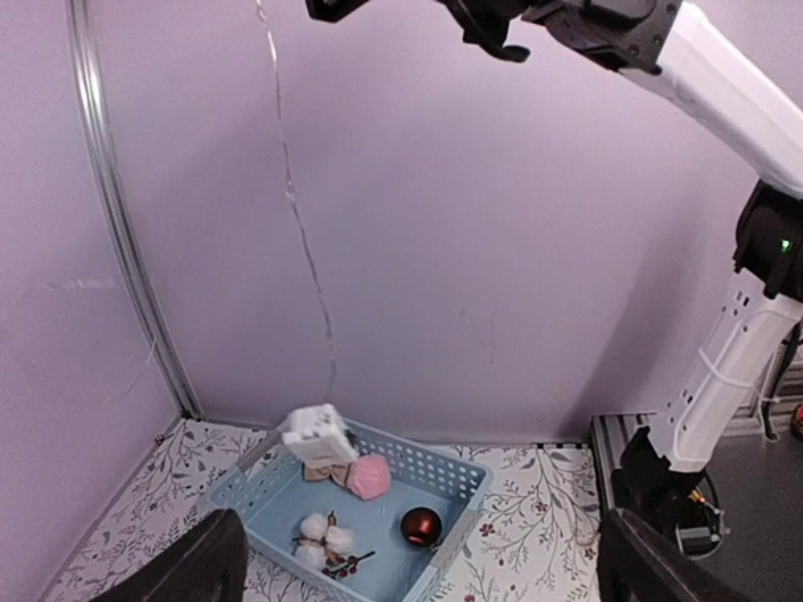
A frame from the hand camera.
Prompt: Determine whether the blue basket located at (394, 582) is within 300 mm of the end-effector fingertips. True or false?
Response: false

